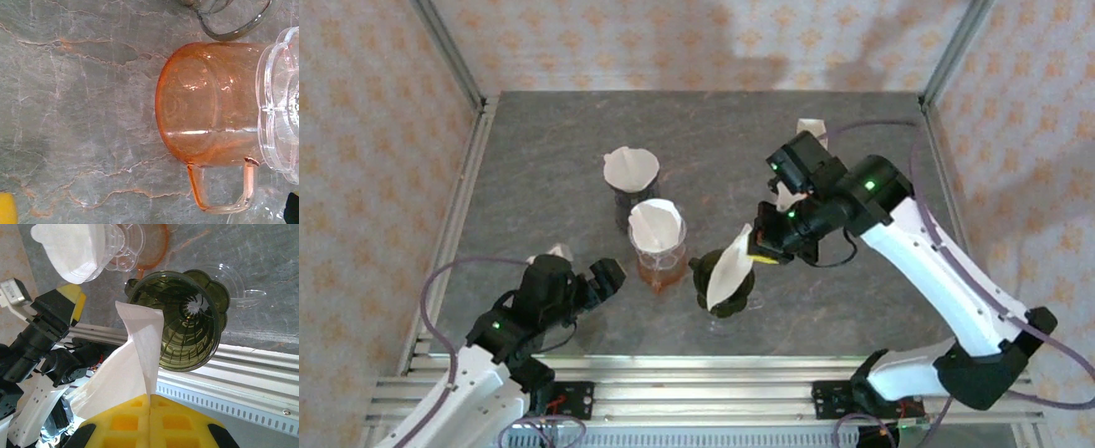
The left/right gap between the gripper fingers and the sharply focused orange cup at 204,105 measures 4 centimeters right.
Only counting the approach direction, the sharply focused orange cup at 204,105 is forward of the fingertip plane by 9 centimeters.
